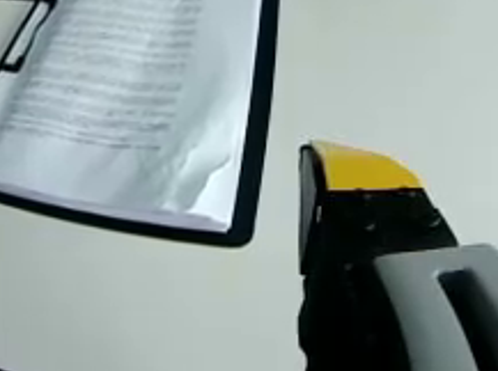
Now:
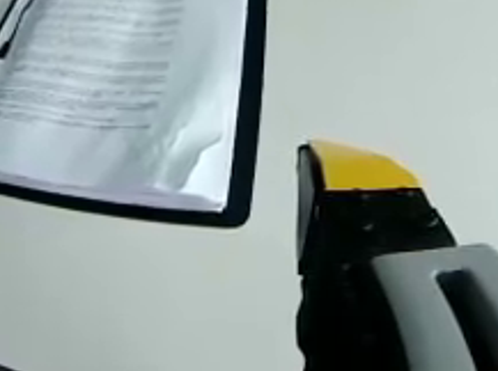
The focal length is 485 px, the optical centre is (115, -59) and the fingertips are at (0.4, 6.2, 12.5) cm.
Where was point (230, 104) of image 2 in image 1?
[239, 126]
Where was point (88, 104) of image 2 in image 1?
[101, 122]
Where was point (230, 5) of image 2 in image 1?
[242, 30]
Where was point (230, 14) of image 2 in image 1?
[241, 39]
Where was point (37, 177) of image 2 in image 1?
[49, 192]
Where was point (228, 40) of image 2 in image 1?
[238, 63]
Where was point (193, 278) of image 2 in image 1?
[198, 293]
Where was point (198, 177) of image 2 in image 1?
[205, 198]
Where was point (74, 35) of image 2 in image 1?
[89, 53]
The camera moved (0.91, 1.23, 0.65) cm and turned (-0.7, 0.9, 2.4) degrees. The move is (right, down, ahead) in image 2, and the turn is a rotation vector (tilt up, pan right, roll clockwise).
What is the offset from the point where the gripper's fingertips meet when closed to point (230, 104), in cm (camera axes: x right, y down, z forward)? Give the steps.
Match in image 1: (239, 126)
Lens distortion: too large to triangulate
Depth ≈ 30.1 cm
Right of the camera ≈ 7.6 cm
Down from the camera ≈ 10.8 cm
Offset = (right, down, depth) - fingertips = (7.6, 10.8, 30.1) - (0.4, 6.2, 12.5) = (7.2, 4.6, 17.6) cm
Would the fingertips close on that exact spot? no
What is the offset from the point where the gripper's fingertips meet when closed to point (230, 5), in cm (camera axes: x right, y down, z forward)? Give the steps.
Match in image 1: (242, 30)
Lens distortion: too large to triangulate
Depth ≈ 38.0 cm
Right of the camera ≈ 9.2 cm
Down from the camera ≈ 5.2 cm
Offset = (right, down, depth) - fingertips = (9.2, 5.2, 38.0) - (0.4, 6.2, 12.5) = (8.8, -1.0, 25.5) cm
Would the fingertips close on that exact spot? no
